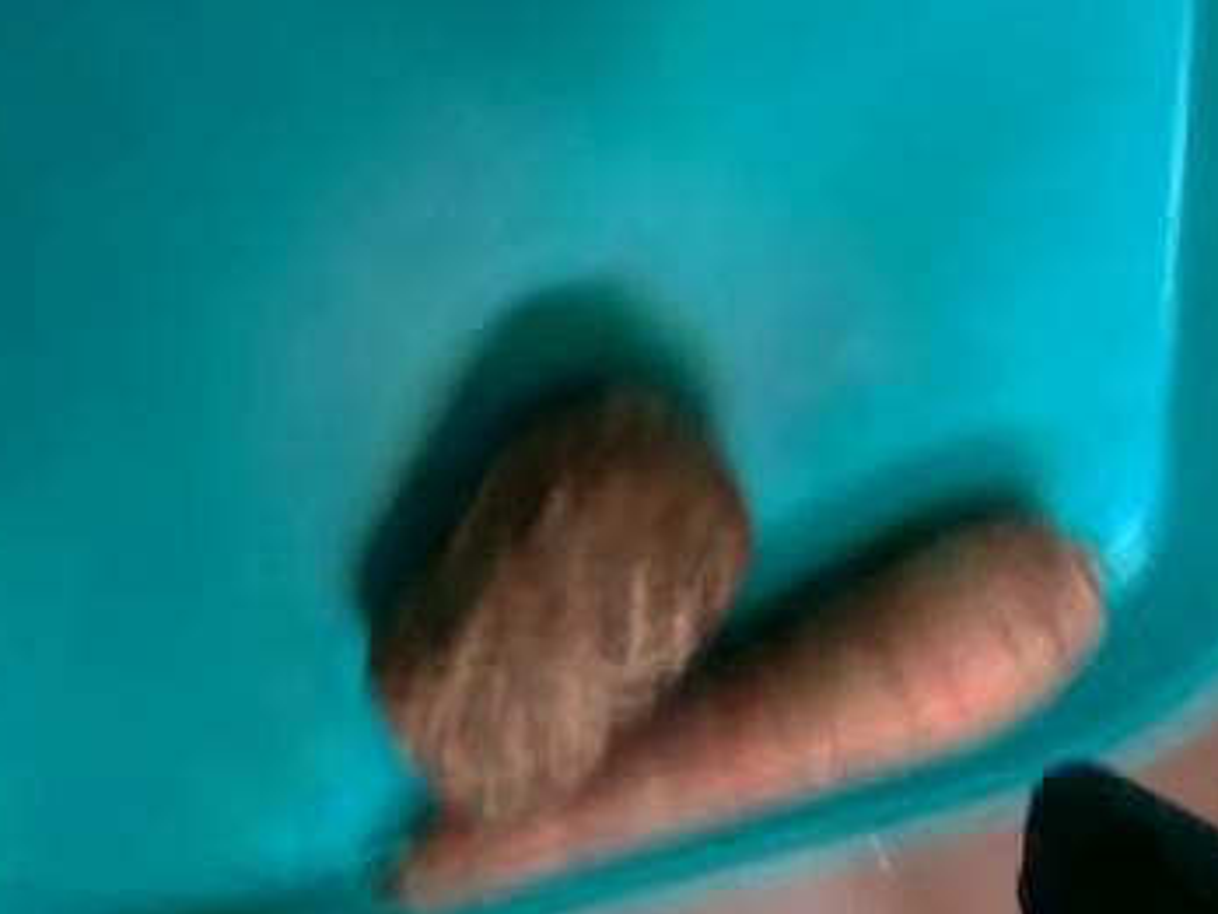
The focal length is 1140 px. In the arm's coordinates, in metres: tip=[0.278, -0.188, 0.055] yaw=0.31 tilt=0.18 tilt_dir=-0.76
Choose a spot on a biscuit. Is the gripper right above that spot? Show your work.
Biscuit: at (565, 590)
Spot straight below the gripper: (440, 390)
Error right in the picture ~ 0.012 m
Error up in the picture ~ -0.013 m
Picture right, in the arm's axes = (cos(yaw), sin(yaw)) = (cos(0.31), sin(0.31)) = (0.952, 0.305)
Picture up, in the arm's axes = (-sin(yaw), cos(yaw)) = (-0.305, 0.952)
Move = error right * picture right + error up * picture up = 0.012 * (0.952, 0.305) + (-0.013) * (-0.305, 0.952) = (0.015, -0.009) m
Target = tip + move = (0.278, -0.188) + (0.015, -0.009) = (0.293, -0.197) m
Distance to move = sqrt(0.015**2 + (-0.009)**2) = 0.017 m
Lined up (within 0.02 m)? 0.017 < 0.02, so yes
